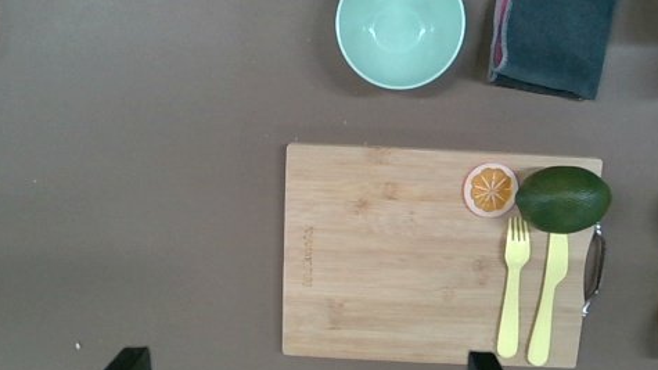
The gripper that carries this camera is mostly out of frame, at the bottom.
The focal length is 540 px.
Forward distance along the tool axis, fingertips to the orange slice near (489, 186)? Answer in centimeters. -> About 39 cm.
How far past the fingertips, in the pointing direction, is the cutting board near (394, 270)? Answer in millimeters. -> About 405 mm.
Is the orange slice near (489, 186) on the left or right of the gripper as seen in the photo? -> Right.
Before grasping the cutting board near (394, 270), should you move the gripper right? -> Yep.
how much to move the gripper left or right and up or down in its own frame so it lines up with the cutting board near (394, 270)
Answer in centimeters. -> Right: 6 cm / down: 10 cm.
